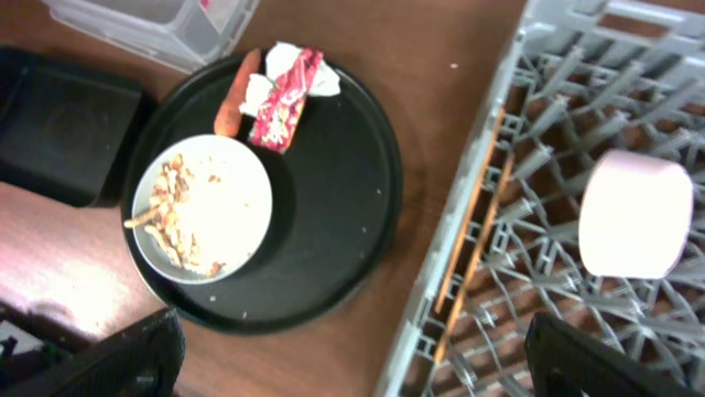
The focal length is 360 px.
* **distance camera to the surface at (351, 154) (cm):** 45.1
* **distance camera to the surface at (273, 357) (cm):** 41.5
* **distance camera to the surface at (679, 76) (cm):** 37.7
* **distance camera to the surface at (530, 57) (cm):** 42.3
